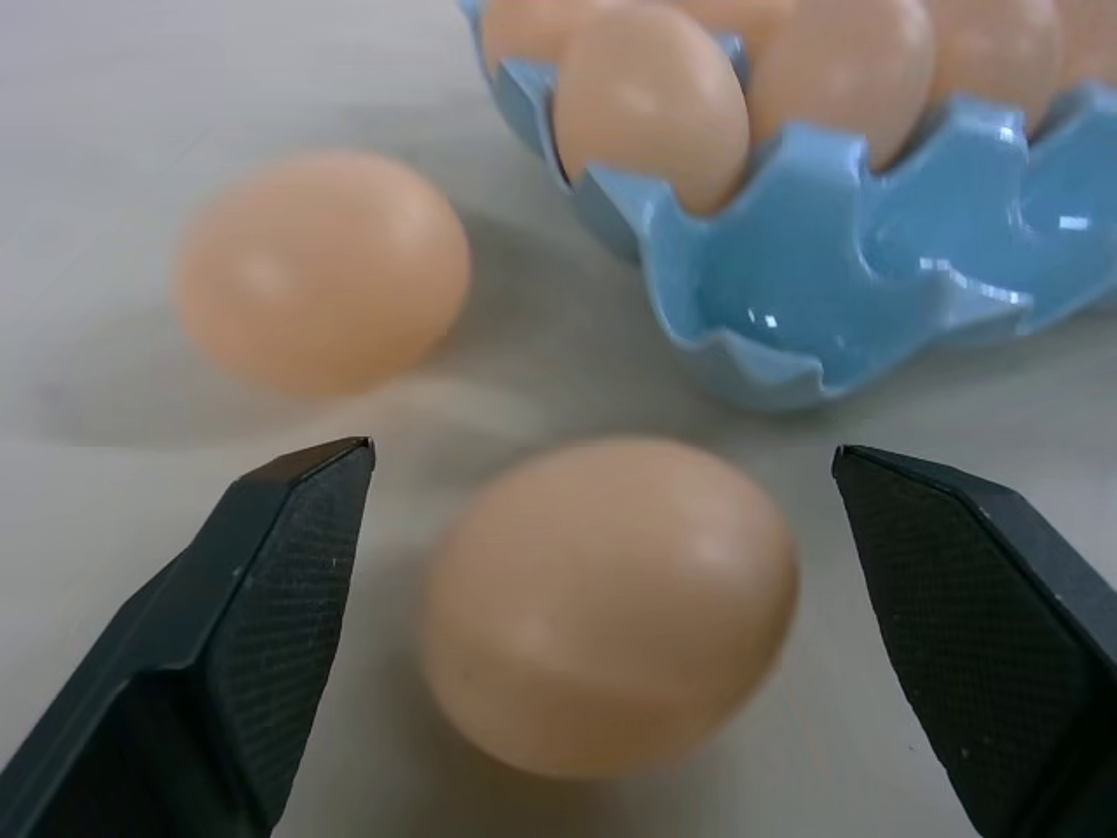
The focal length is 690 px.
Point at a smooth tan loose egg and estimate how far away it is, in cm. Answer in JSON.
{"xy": [606, 603], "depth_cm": 7.9}
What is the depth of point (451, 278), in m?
0.128
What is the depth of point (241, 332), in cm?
11.4
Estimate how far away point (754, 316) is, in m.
0.143
